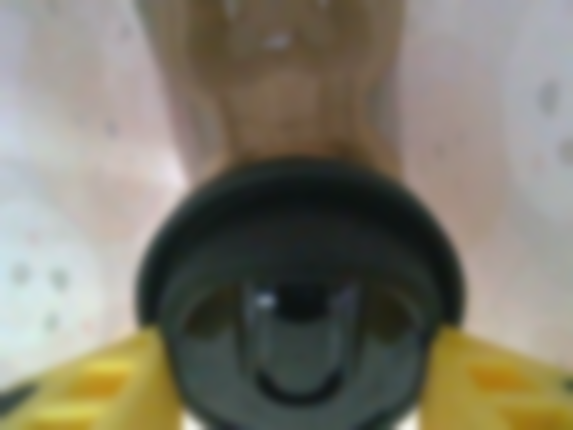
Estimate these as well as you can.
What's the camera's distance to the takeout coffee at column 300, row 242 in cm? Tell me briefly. That's 7.1 cm.
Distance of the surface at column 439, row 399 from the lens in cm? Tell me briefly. 7.1 cm, roughly.
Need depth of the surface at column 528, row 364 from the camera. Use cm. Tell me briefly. That's 6.8 cm.
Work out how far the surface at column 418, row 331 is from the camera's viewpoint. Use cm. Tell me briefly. It's about 7.9 cm away.
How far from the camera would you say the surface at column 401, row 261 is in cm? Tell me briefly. Around 7.4 cm.
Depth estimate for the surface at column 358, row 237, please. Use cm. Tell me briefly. I'd estimate 7.5 cm.
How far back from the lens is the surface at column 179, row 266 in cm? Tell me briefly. 8.0 cm.
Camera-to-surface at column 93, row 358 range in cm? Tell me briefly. That's 7.3 cm.
